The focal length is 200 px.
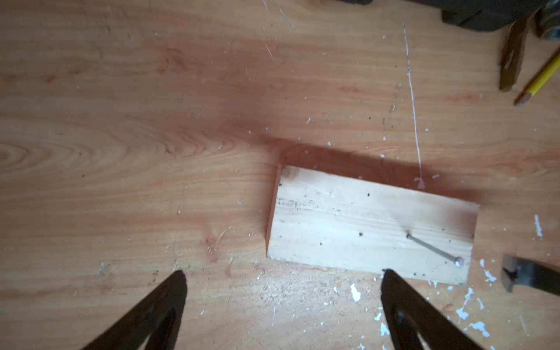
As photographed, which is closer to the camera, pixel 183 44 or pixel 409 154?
pixel 183 44

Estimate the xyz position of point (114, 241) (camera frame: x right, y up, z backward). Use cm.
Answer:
(-16.6, -6.6, -19.2)

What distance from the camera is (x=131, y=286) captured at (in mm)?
194

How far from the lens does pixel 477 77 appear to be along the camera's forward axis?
236mm

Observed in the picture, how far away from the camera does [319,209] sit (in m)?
0.18

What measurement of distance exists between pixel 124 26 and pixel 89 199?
161mm

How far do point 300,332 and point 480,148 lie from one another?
0.957 ft

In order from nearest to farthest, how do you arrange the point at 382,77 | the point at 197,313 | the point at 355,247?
1. the point at 355,247
2. the point at 197,313
3. the point at 382,77

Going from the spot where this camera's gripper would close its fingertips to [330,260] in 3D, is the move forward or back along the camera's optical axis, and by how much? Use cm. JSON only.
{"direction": "forward", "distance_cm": 8.2}

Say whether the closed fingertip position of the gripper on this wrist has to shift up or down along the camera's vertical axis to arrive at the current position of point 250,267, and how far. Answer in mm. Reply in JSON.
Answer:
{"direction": "down", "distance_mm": 47}

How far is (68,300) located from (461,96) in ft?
1.53

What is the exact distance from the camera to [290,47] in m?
0.21

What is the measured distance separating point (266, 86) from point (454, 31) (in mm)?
232

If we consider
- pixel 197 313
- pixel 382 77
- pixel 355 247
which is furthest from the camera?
pixel 382 77

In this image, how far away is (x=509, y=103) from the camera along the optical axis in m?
0.24

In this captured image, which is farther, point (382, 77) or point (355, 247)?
point (382, 77)

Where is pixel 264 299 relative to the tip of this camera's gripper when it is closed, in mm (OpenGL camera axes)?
(-21, -80, -114)

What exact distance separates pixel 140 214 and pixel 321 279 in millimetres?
198

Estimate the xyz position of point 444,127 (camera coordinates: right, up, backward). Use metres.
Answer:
(0.190, 0.046, -0.231)

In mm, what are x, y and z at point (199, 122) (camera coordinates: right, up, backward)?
(-85, 44, -200)

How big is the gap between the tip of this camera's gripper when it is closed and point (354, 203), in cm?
10.8

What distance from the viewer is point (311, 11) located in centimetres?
21.1

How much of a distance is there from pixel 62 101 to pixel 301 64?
0.23 meters

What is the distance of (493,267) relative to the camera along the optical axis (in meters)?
0.24

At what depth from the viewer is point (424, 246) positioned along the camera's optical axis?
187 mm

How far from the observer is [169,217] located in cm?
19.7

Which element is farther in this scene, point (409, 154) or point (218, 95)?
point (409, 154)
